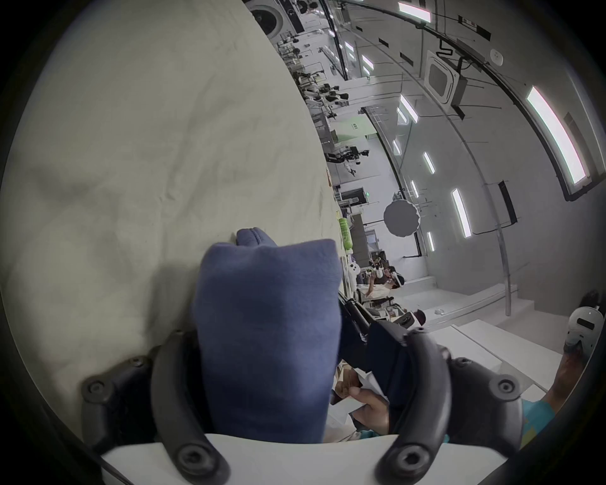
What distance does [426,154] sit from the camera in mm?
6049

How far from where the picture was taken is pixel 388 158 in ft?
26.668

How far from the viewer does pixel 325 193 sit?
0.606 m

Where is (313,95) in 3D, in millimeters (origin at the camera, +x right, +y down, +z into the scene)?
(283, -4266, 4047)

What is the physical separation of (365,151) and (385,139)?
619.6 centimetres

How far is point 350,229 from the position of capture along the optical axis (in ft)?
12.071

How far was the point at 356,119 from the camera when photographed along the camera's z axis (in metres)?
4.847

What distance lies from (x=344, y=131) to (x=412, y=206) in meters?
3.275

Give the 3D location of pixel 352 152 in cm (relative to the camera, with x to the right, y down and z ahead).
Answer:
(124.9, -230.4, 409.8)

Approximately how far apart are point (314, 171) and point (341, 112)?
7.673 metres

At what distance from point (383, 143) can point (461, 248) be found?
667.4 centimetres

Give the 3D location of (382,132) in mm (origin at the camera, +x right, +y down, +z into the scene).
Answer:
(4485, -6272, 8248)

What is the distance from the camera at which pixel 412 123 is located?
20.317 ft

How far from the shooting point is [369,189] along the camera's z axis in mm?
8059

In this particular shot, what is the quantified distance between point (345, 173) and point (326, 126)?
153.2cm

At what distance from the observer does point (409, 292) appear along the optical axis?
23.108 ft

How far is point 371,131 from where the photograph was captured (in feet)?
14.852

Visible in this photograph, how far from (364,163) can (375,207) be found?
362.3cm
